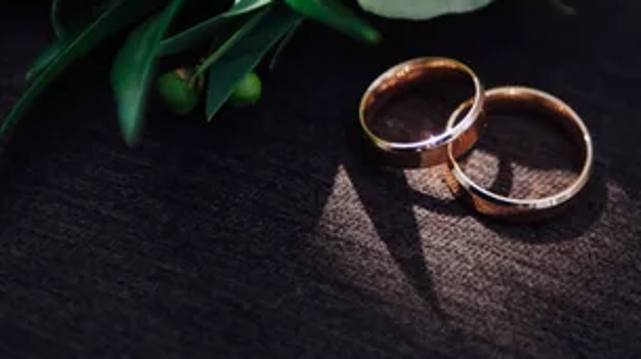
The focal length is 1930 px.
What does the gold wedding ring at [505, 202] measure across in centimetres? -> 2.1 cm
How long do you think the pair of gold rings is in centimetres? -> 3.4 cm
How far is the pair of gold rings at [469, 135] to the gold wedding ring at [505, 202] in centimetres? -> 1.4 cm
